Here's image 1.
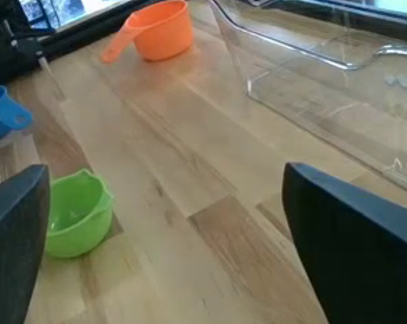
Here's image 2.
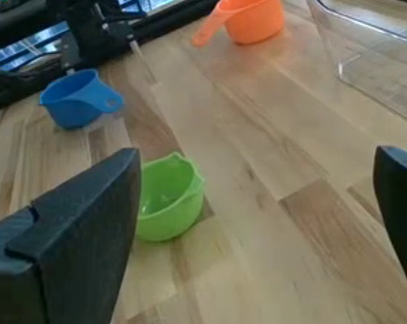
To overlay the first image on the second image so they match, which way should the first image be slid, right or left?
right
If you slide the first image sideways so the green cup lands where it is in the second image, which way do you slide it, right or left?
right
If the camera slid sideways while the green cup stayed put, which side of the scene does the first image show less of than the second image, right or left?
left
